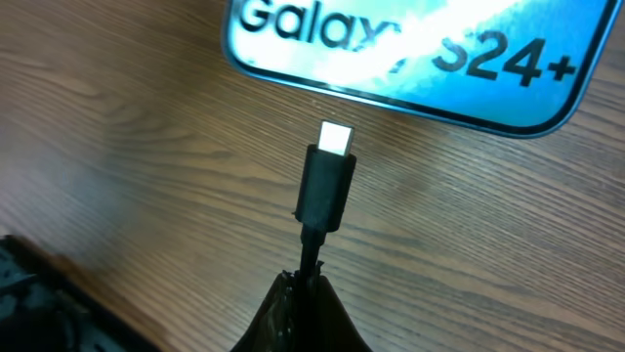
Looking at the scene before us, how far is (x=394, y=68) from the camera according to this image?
0.065 metres

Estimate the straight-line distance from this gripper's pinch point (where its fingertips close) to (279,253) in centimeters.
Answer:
18.4

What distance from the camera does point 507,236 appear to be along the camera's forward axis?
22.3 centimetres

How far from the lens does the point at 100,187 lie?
0.341 meters

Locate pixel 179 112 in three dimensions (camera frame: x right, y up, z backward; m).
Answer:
(-0.130, 0.061, -0.314)

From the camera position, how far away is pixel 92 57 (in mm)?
355

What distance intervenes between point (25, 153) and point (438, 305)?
480mm

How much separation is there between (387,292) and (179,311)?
0.648 ft

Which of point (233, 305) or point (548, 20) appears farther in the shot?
point (233, 305)

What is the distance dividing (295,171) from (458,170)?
0.423 ft

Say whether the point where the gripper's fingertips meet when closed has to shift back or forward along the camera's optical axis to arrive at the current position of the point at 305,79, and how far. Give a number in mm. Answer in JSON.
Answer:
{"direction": "back", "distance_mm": 24}

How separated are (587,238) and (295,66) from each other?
0.243m

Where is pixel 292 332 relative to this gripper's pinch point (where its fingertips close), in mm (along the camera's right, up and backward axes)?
(-3, 4, 33)

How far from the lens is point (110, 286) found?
12.95 inches

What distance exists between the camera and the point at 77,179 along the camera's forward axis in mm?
352

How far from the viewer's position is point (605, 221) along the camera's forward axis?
0.207 m

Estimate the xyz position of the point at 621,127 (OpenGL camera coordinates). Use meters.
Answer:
(0.206, 0.031, -0.207)

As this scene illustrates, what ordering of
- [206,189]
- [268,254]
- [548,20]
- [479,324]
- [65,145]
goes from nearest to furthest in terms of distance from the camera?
1. [548,20]
2. [479,324]
3. [268,254]
4. [206,189]
5. [65,145]

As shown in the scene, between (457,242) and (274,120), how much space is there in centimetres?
17.7

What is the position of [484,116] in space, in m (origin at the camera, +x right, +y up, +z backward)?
(0.034, 0.011, -0.061)

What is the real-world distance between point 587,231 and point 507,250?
0.164 ft

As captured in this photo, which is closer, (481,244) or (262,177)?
(481,244)

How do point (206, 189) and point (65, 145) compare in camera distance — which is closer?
point (206, 189)

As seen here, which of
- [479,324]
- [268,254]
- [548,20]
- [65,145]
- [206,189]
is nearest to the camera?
[548,20]

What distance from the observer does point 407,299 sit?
0.241m

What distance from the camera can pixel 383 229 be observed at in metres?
0.249

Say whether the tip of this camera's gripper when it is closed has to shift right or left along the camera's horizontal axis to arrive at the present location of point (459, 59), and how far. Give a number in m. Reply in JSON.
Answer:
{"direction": "right", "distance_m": 0.029}
